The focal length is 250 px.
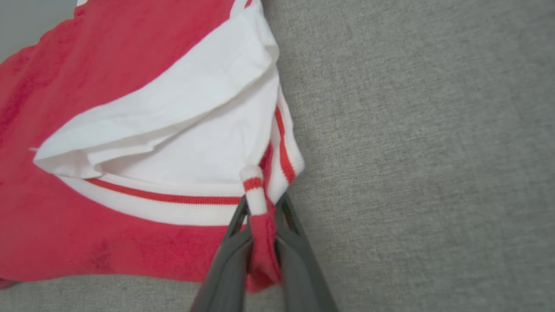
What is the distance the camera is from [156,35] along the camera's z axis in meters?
0.150

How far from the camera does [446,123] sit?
0.315ft

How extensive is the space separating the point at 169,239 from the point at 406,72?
125mm

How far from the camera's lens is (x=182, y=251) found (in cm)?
10.1

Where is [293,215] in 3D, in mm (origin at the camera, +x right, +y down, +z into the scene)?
(5, 19, 81)

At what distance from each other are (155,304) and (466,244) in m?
0.121

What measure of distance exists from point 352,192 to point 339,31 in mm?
82

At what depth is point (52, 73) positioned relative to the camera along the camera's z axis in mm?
180

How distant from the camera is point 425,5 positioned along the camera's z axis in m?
0.118

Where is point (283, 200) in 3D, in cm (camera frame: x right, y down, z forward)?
(0.2, 1.6, 8.8)

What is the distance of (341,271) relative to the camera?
0.088m

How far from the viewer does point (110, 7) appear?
175 millimetres

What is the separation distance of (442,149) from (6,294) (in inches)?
9.45

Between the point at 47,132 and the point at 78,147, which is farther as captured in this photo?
the point at 47,132

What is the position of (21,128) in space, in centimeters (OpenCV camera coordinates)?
(-19.5, -2.1, 16.9)

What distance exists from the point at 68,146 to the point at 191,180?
2.57 inches

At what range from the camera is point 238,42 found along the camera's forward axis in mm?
112

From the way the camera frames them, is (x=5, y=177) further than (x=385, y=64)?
Yes

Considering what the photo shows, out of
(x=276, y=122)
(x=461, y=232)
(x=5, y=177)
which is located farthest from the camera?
(x=5, y=177)

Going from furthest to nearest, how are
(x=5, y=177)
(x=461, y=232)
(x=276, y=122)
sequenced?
(x=5, y=177), (x=276, y=122), (x=461, y=232)

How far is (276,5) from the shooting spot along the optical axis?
0.145 meters

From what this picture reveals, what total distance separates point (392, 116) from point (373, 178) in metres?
0.027

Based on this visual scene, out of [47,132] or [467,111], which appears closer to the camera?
[467,111]
